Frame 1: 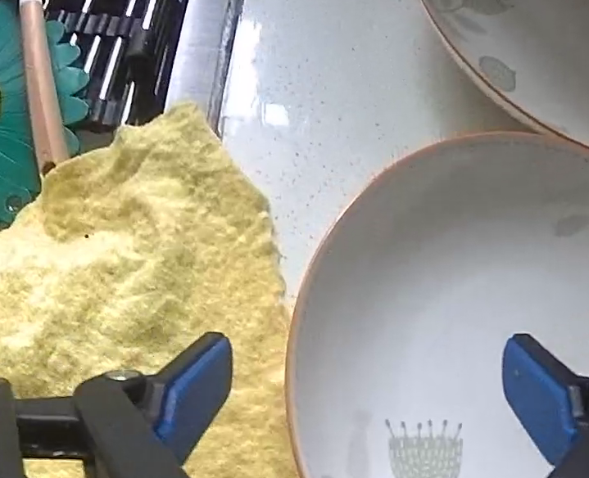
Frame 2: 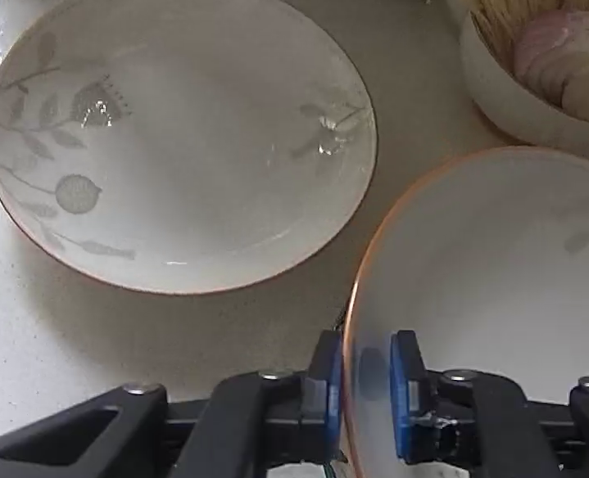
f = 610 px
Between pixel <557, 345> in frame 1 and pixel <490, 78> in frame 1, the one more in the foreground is pixel <557, 345> in frame 1.
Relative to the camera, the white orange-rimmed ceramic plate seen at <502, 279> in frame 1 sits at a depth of 228 mm.
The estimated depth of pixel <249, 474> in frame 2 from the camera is 75 mm.
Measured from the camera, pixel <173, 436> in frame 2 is 94 mm away.
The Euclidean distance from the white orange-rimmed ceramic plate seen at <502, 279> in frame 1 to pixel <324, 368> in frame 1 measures 86 mm.
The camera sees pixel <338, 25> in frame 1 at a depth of 274 mm.
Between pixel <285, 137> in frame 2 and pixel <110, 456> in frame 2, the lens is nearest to pixel <110, 456> in frame 2.
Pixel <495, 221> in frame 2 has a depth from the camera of 197 mm.
